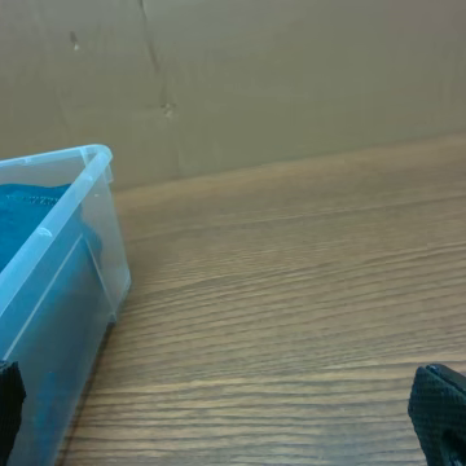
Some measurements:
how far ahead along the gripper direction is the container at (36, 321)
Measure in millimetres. Around 132 millimetres.
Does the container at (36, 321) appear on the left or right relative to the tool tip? Left.
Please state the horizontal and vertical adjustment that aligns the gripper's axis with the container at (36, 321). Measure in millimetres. 107 millimetres left / 81 millimetres down.
